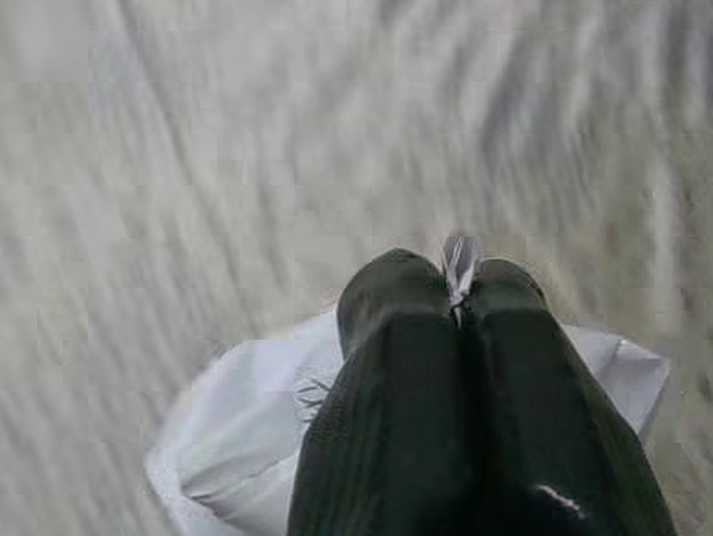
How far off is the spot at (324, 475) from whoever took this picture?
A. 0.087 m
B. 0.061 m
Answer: B.
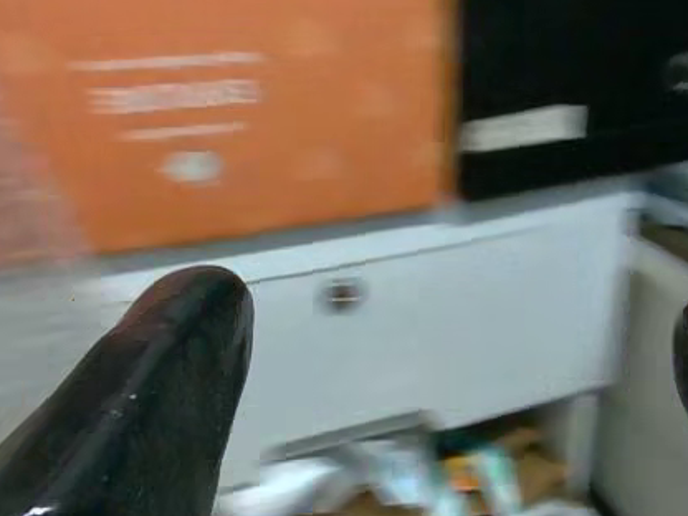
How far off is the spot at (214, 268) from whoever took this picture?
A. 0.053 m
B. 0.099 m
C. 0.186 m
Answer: B.
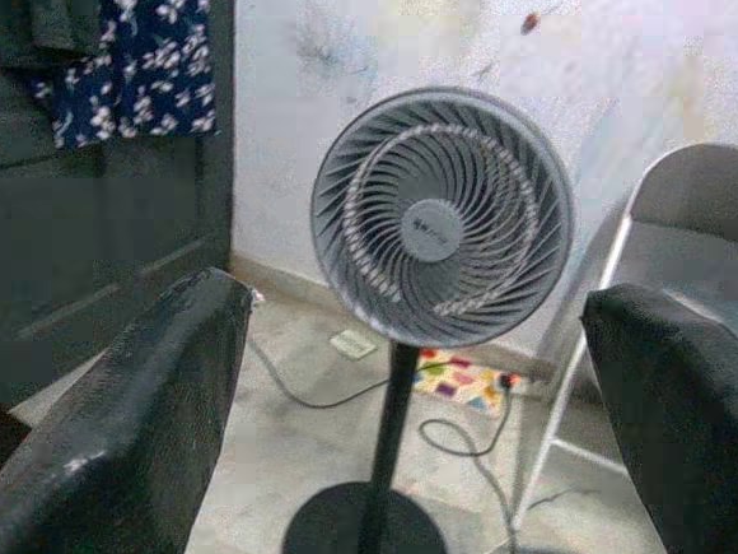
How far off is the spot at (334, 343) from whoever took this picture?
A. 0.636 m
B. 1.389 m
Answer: B.
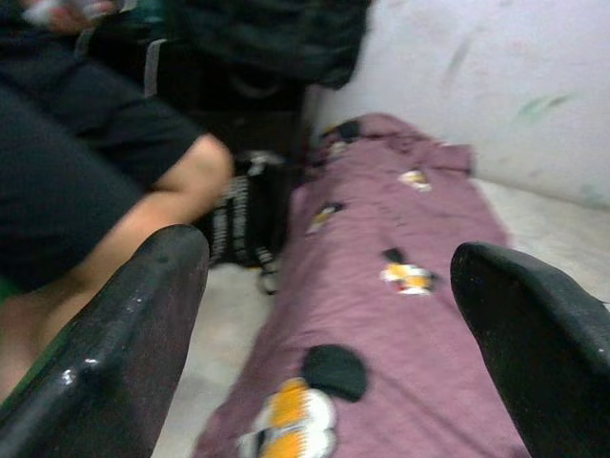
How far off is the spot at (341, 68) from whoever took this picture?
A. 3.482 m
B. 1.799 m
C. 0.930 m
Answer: C.
